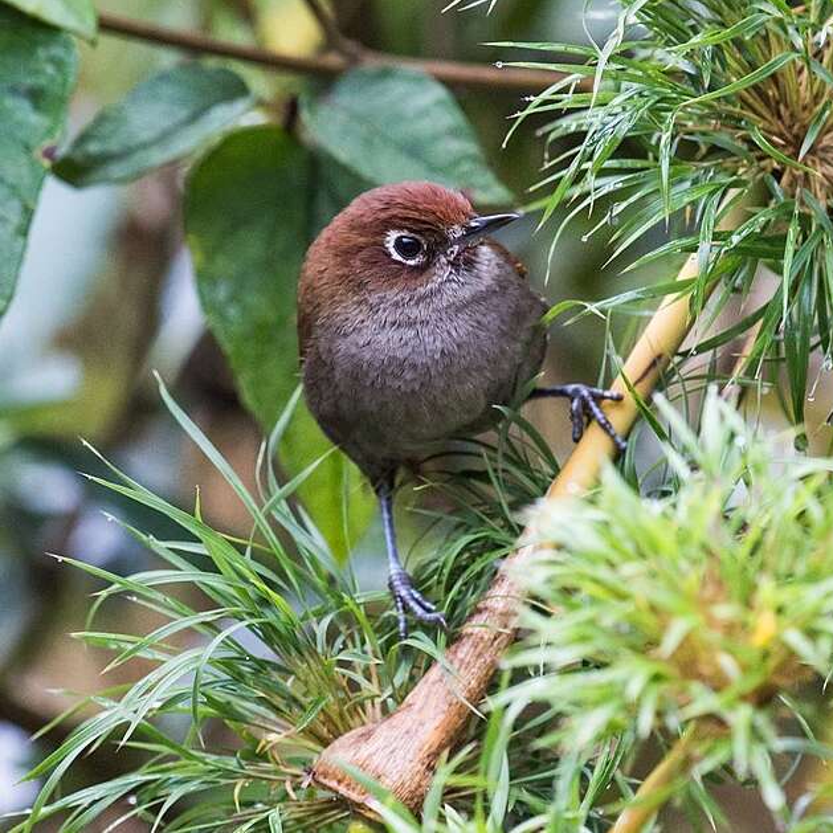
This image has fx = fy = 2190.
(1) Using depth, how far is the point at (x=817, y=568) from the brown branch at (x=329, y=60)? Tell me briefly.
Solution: Around 0.307 m, point to point.
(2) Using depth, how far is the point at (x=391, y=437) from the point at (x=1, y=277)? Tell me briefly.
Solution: Around 0.103 m, point to point.
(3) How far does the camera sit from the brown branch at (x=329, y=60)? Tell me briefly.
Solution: Approximately 0.591 m.
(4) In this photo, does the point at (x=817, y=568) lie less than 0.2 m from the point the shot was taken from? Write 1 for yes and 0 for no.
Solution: 0
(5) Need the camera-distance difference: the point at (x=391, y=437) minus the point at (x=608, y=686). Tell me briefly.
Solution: The point at (x=391, y=437) is 0.223 m farther back.
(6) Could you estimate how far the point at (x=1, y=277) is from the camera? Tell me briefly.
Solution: It's roughly 0.506 m from the lens.
